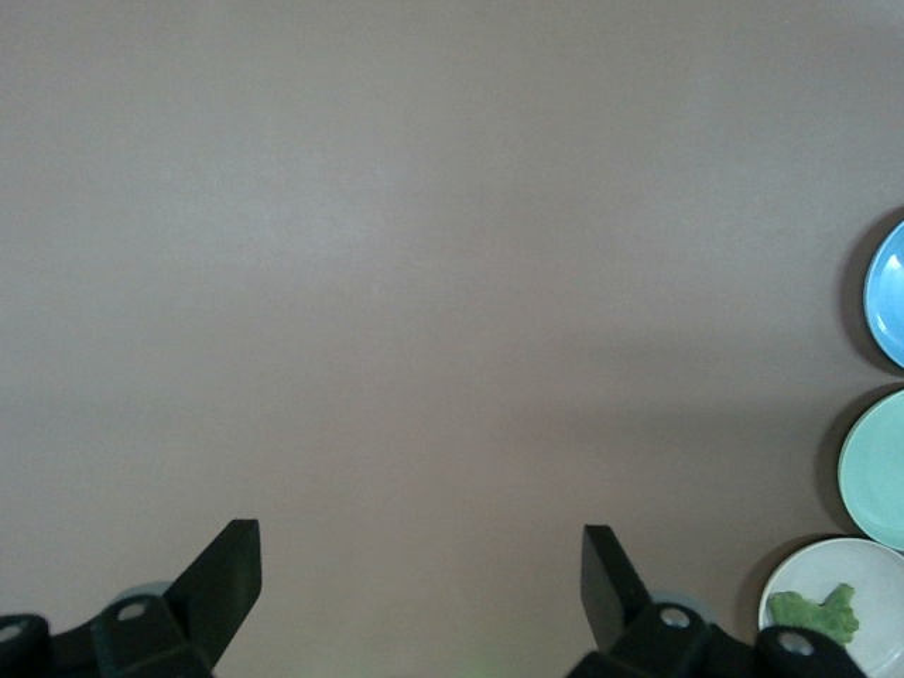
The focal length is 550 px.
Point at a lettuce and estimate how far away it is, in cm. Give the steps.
Location: (819, 615)
Endpoints: (773, 623), (854, 613)
Size in pixels = sqrt((854 - 773)^2 + (623 - 613)^2) = 82 px
True size ≈ 9.8 cm
Depth = focal length * true size / size in pixels = 550 * 9.8 / 82 = 65.7 cm
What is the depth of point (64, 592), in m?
0.67
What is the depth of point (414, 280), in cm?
61.0
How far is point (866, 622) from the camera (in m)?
0.65
